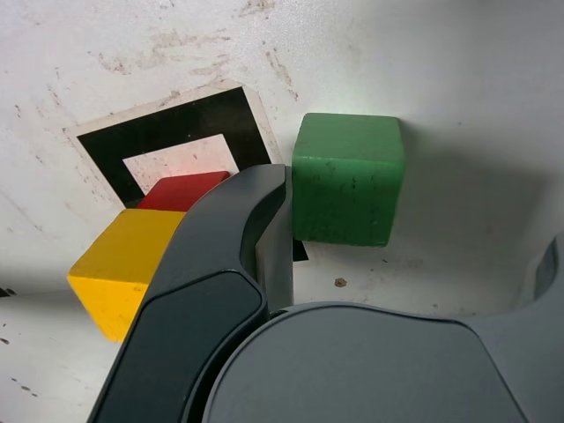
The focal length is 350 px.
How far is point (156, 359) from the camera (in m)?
0.062
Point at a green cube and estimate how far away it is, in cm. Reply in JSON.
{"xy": [347, 159], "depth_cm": 11.9}
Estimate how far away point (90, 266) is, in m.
0.132
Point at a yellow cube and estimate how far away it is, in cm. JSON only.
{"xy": [110, 278], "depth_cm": 12.7}
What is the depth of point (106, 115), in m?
0.171
